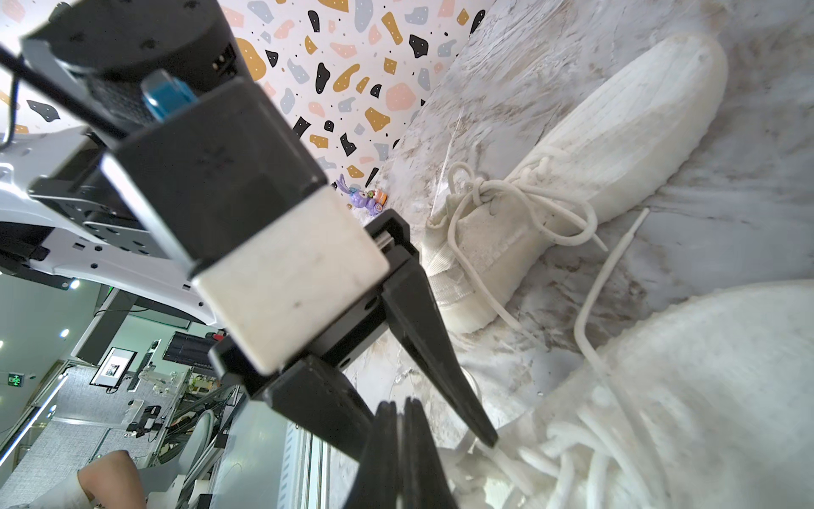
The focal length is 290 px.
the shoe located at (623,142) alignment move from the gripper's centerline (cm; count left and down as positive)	[-13.1, -6.7]
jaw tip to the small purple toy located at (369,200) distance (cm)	43.7
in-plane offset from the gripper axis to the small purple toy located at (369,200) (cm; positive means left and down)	[6.1, 6.1]
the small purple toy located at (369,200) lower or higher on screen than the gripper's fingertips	higher
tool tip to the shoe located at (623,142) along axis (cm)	11.7
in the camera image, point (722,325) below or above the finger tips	above
